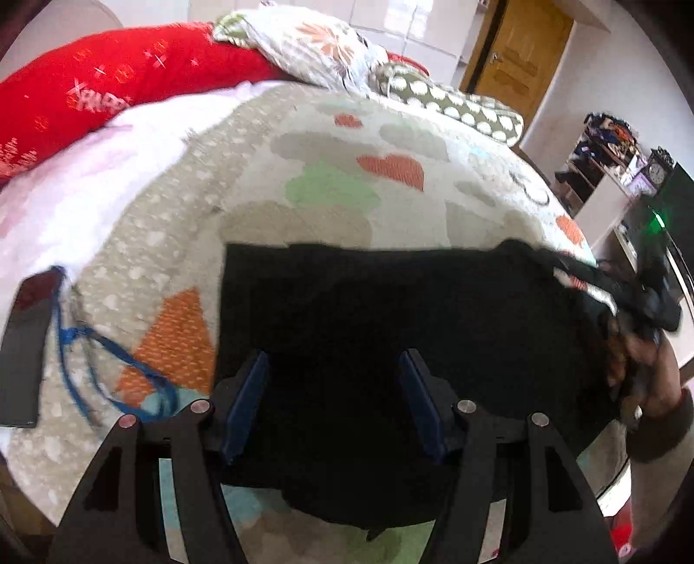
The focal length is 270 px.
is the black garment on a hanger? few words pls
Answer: No, it's lying on the bed
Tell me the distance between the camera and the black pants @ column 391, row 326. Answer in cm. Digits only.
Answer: 16.5
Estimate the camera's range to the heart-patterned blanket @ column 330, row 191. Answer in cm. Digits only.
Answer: 25.9
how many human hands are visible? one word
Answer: One
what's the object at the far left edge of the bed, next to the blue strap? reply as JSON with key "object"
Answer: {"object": "smartphone"}
